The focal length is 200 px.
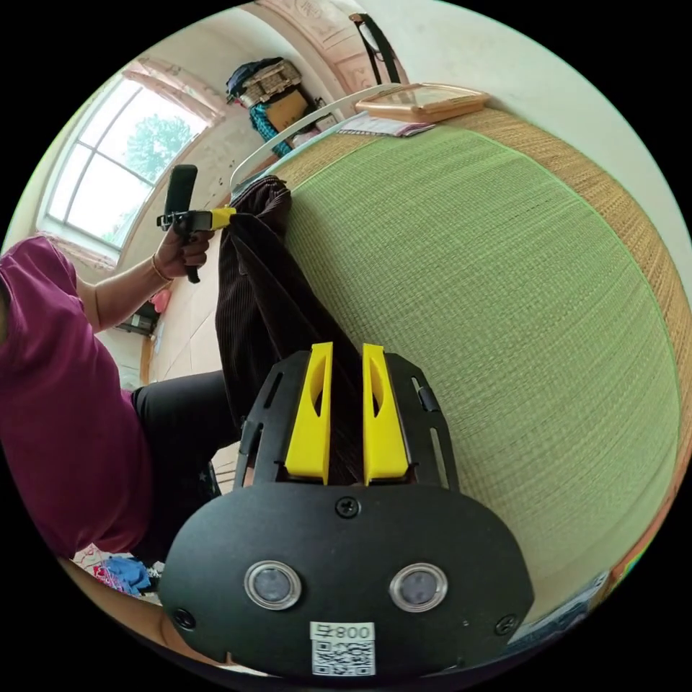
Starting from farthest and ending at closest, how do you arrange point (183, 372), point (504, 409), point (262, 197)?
1. point (183, 372)
2. point (262, 197)
3. point (504, 409)

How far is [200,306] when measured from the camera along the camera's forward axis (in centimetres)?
203.4

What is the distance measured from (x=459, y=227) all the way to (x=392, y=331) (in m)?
0.237

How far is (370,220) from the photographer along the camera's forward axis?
0.381 m

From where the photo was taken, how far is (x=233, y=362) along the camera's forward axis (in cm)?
37.1

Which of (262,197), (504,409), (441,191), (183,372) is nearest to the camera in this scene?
(504,409)

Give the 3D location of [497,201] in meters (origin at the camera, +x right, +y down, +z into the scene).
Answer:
(0.295, -0.298, 0.266)

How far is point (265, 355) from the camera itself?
0.362 metres

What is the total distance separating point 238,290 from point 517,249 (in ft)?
1.897

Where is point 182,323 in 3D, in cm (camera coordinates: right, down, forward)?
(-230.4, -40.3, 223.5)

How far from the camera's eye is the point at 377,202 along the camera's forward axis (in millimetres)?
387

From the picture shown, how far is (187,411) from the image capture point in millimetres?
385

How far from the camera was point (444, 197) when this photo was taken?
0.316m

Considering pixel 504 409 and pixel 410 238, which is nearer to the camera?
pixel 504 409

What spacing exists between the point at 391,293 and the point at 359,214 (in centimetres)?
23.1

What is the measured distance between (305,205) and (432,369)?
1.829 feet

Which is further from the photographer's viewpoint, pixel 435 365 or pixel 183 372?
pixel 183 372

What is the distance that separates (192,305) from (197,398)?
2.591m

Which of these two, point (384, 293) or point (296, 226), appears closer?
point (384, 293)

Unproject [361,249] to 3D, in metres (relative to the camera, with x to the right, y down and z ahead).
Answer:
(0.026, -0.205, 0.372)

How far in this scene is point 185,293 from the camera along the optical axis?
2454 millimetres

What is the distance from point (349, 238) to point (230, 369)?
1.210 ft

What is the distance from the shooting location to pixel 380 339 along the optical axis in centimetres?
31.6
